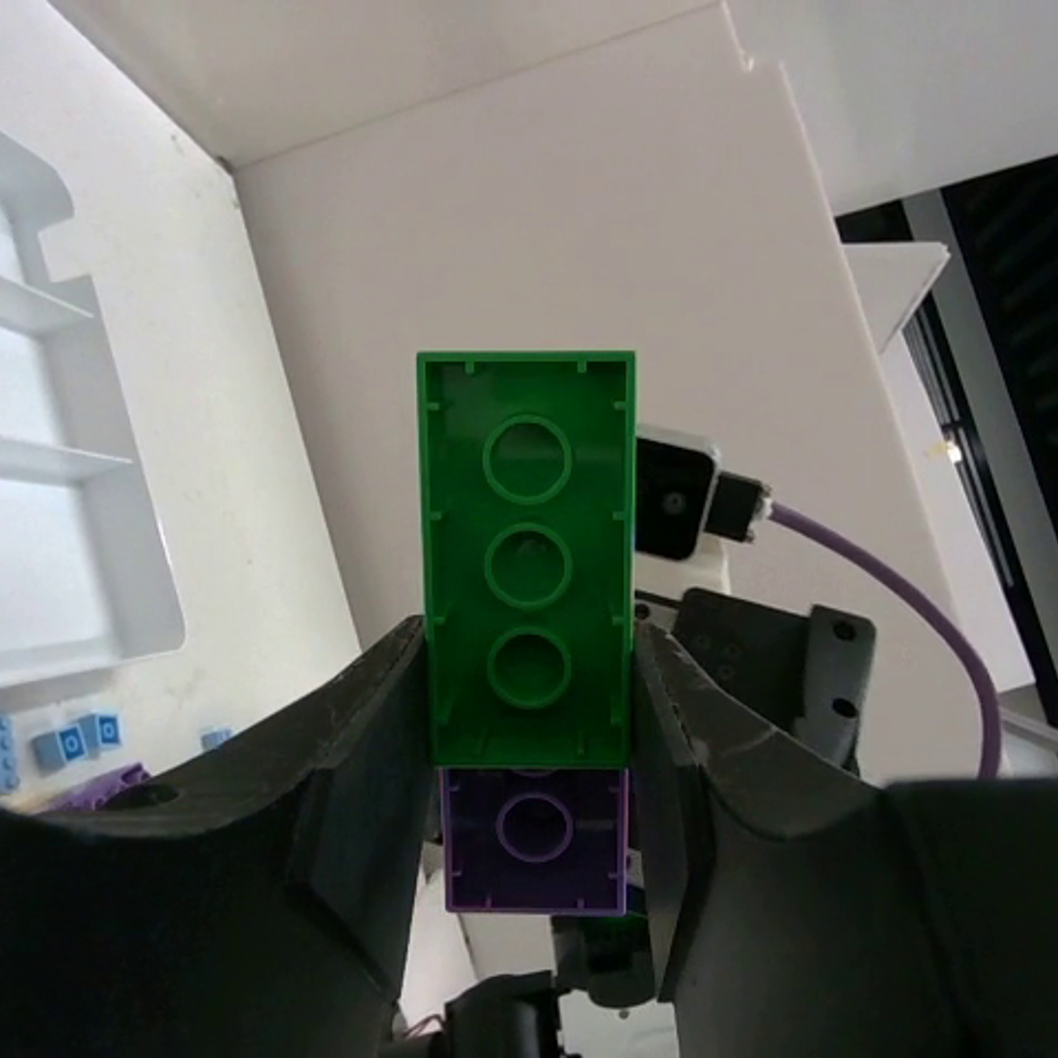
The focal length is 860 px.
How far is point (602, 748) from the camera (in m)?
0.137
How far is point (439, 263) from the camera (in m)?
0.840
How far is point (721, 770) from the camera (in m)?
0.082
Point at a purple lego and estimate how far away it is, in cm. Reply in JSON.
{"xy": [534, 838], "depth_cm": 14.6}
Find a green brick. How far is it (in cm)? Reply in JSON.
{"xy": [523, 430], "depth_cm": 13.3}
